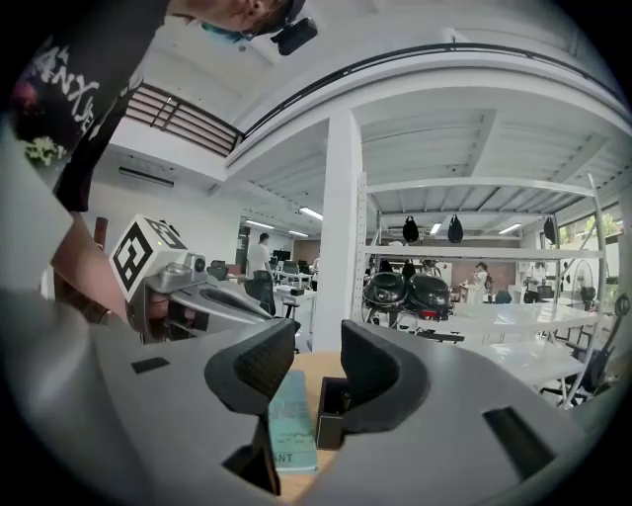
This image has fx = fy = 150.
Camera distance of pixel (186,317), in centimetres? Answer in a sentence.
Pixel (186,317) sits 11.5 cm from the camera.
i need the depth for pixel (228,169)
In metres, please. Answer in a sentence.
The estimated depth of pixel (228,169) from the camera is 2.438 m.
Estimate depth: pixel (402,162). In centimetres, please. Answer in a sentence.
The depth of pixel (402,162) is 187.2 cm.
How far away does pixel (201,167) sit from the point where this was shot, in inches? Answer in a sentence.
The camera is separated from pixel (201,167) by 87.0 in.
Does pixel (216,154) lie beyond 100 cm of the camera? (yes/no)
Yes.
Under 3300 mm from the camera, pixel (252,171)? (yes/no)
Yes.
